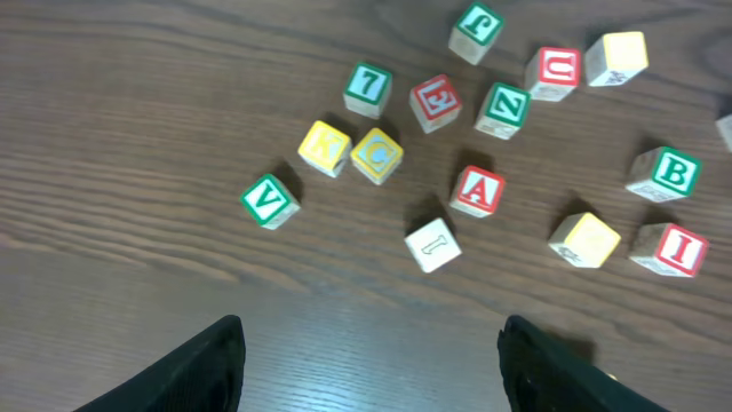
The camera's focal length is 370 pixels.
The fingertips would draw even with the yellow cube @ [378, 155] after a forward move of one hundred ninety-seven millimetres.
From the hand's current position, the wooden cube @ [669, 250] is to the right.
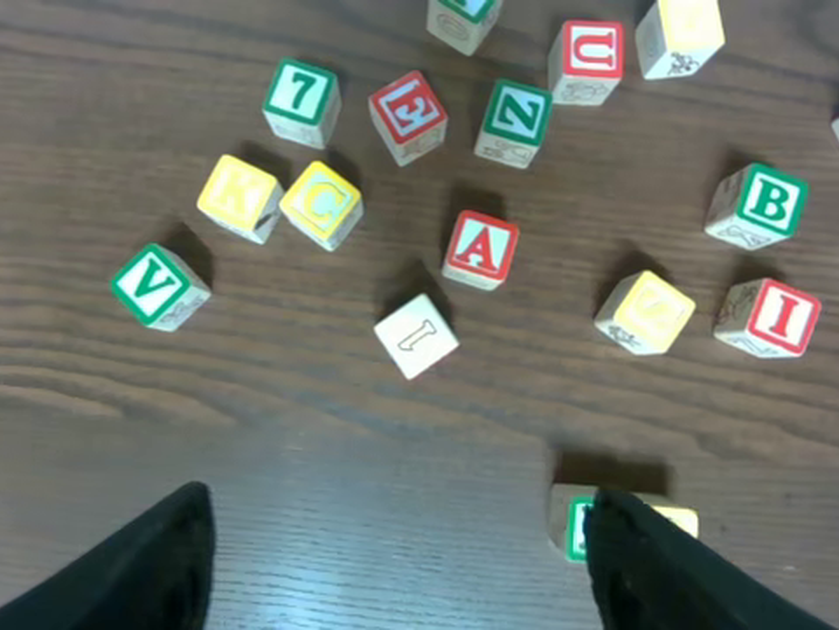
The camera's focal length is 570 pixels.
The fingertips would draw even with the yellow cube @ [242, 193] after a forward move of two hundred one millimetres.
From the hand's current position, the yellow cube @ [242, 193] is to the left.
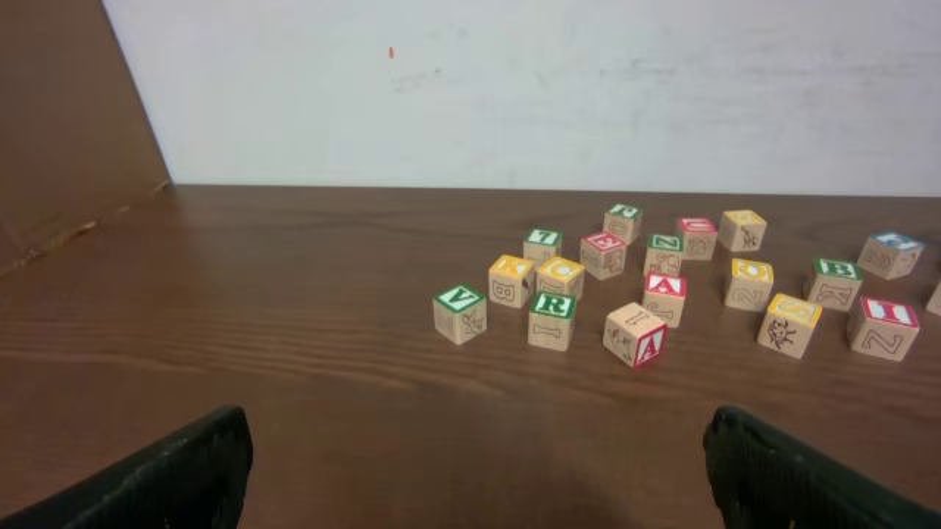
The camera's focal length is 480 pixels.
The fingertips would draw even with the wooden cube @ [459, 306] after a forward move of two hundred thirty-three millimetres.
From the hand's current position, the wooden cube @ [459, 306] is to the left.
